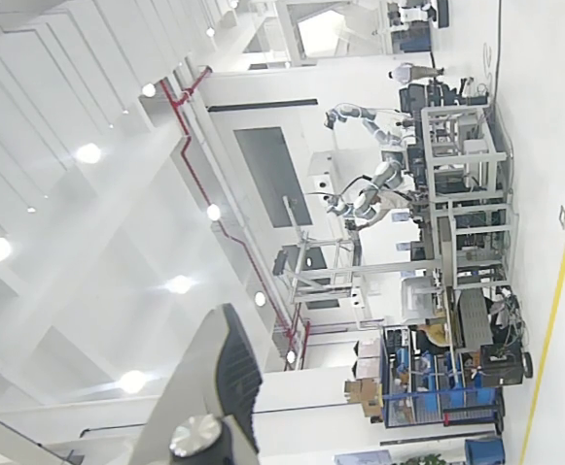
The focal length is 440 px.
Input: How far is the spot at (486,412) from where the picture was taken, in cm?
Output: About 487.3 cm
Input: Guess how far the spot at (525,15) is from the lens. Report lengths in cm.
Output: About 291.6 cm
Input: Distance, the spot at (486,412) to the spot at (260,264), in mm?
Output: About 4505 mm
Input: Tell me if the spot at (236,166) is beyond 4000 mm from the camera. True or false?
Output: True
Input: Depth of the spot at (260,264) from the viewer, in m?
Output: About 7.957 m
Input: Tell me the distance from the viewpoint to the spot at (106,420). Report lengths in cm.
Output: About 549.3 cm
